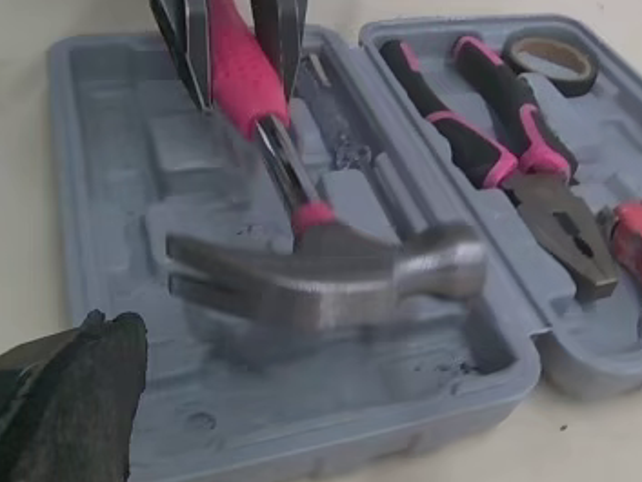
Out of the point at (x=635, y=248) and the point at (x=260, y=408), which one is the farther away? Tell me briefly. Farther: the point at (x=635, y=248)
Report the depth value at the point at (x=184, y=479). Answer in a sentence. I'd estimate 16.2 centimetres.
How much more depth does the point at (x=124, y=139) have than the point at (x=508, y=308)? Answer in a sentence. It's 5.8 centimetres deeper.
